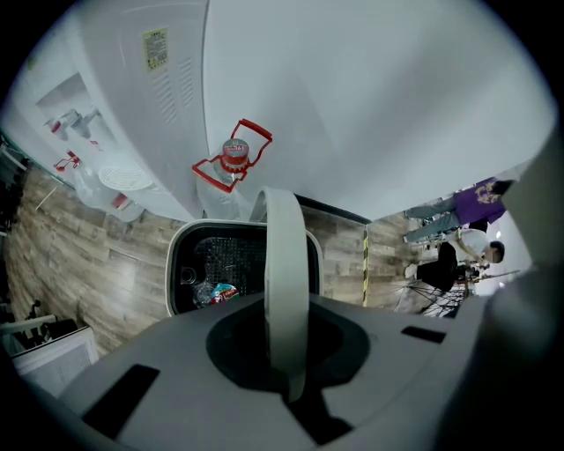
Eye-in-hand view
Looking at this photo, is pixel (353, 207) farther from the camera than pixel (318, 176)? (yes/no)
yes

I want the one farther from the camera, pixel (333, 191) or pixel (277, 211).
pixel (333, 191)

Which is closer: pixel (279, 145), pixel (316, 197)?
pixel (279, 145)

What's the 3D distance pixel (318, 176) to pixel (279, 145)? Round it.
roughly 25 cm

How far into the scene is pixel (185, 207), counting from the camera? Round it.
roughly 45 cm

